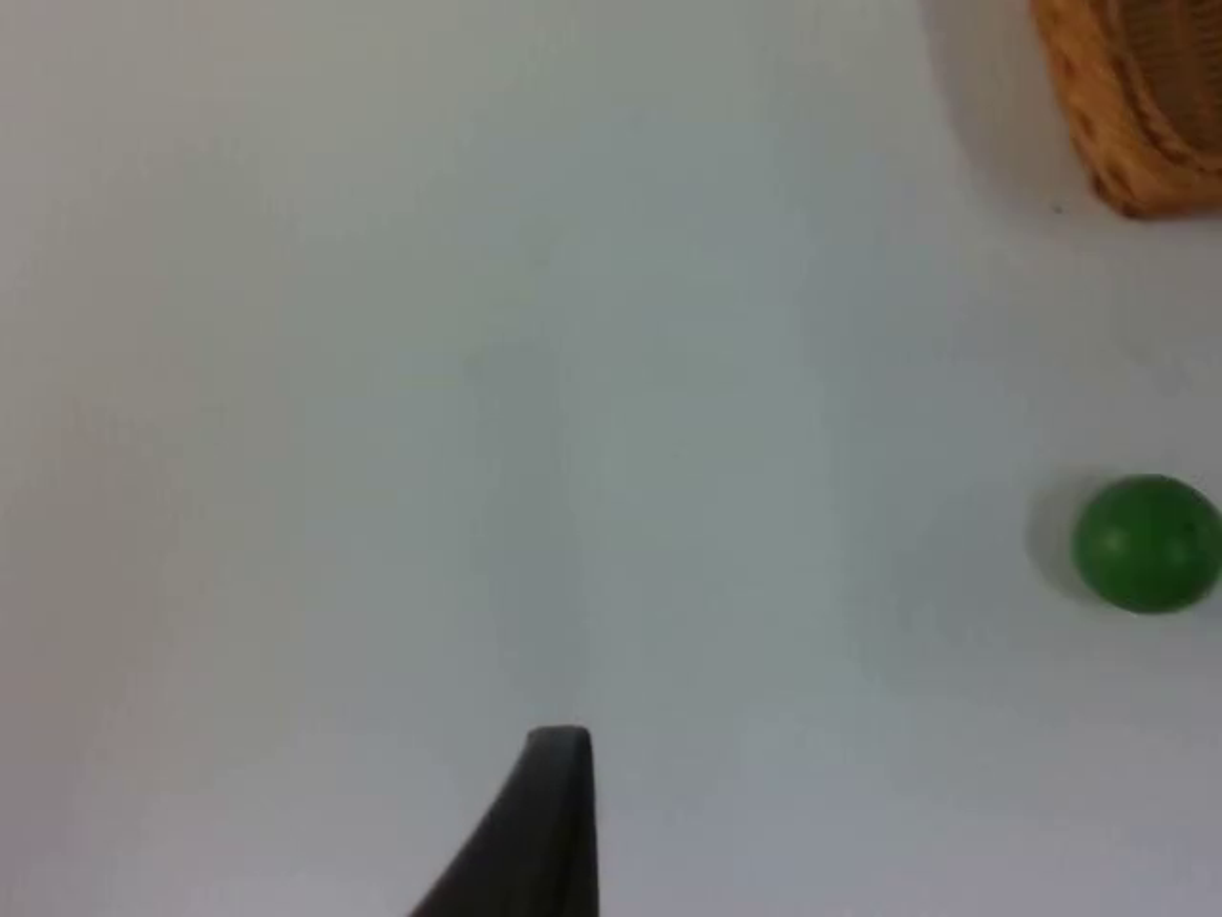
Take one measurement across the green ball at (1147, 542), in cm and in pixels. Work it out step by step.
Real size ≈ 4.2 cm
Opposite edges: (1147, 476), (1147, 612)
Size in the image = 612 - 476 = 136 px
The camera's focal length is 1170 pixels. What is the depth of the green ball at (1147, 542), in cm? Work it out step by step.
Depth = focal length · real size / size in the image = 1170 · 4.2 / 136 = 36.1 cm
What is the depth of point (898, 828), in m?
0.354
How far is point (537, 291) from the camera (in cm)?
39.6
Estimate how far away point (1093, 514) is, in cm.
36.3
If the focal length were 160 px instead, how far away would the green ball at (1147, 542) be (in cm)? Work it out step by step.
Depth = focal length · real size / size in the image = 160 · 4.2 / 136 = 4.9 cm
